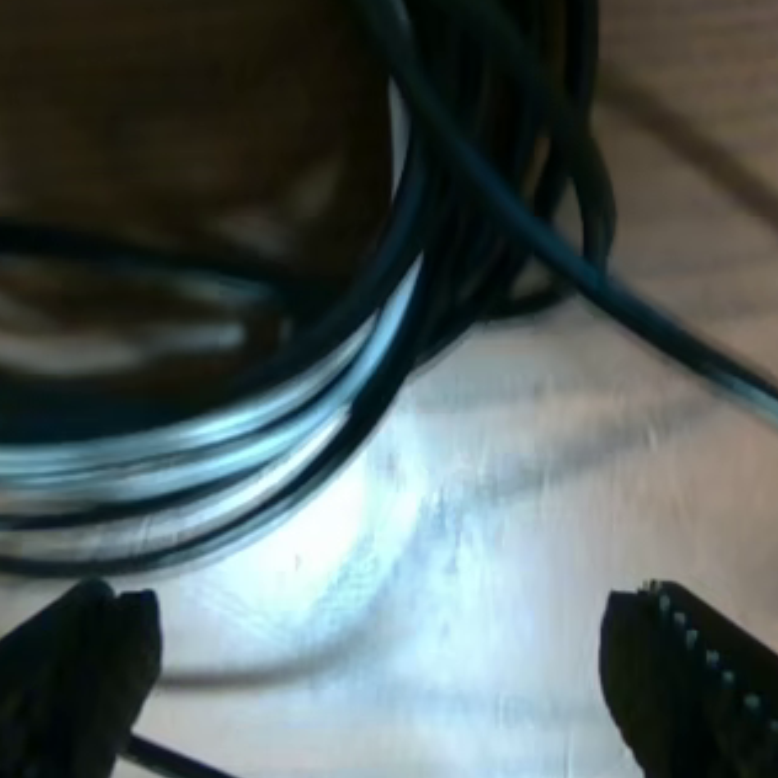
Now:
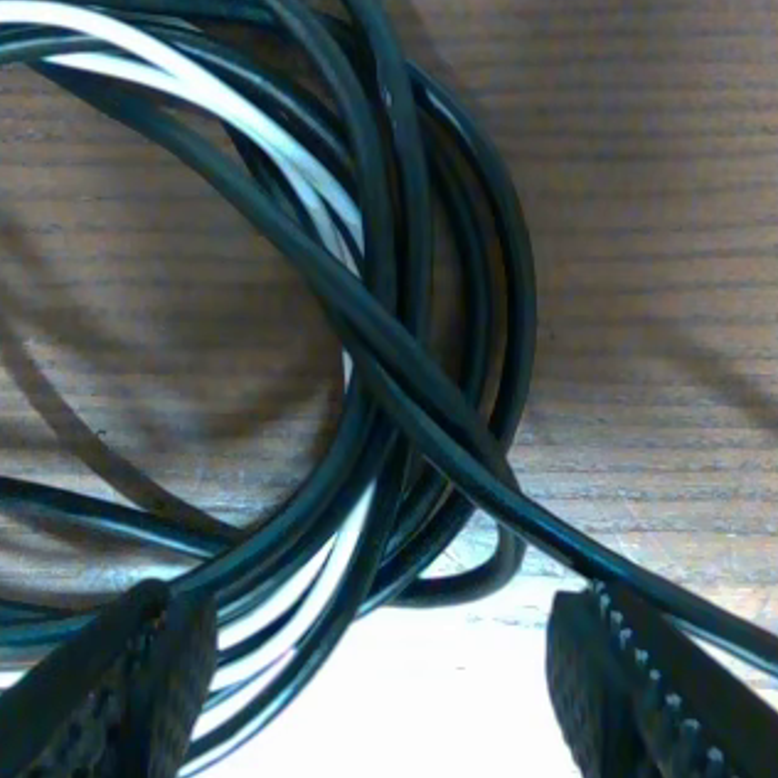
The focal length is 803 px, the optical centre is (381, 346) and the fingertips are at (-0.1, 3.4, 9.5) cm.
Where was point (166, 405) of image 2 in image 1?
[162, 156]
